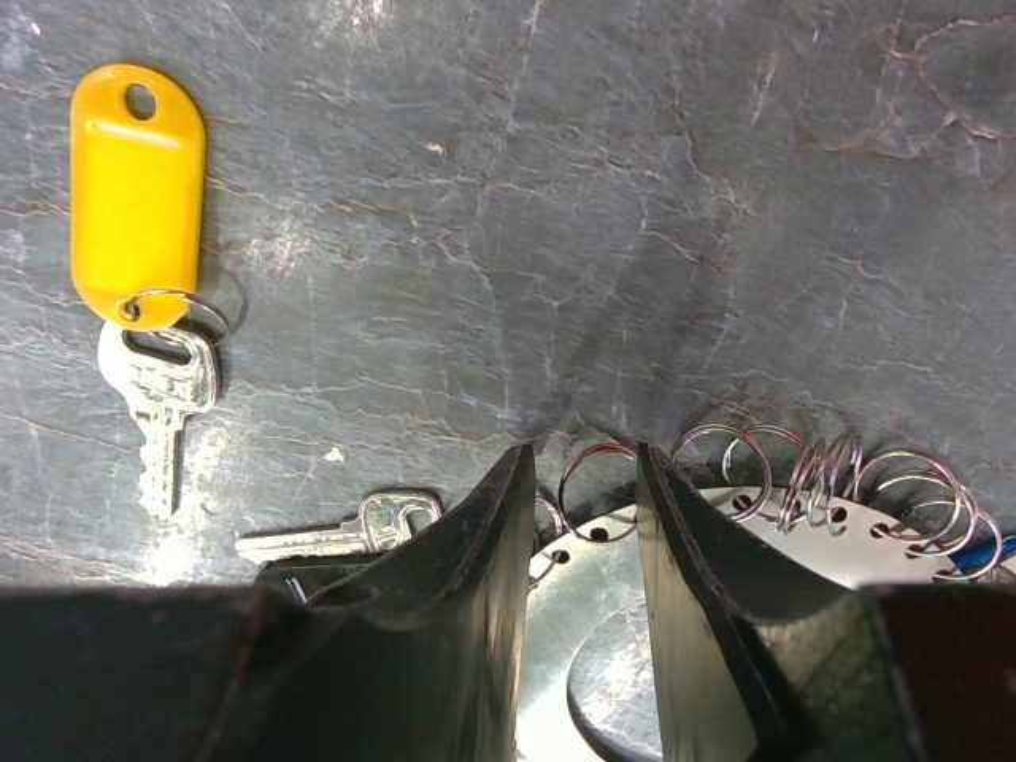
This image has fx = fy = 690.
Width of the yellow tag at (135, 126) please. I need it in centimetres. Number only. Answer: 2.3
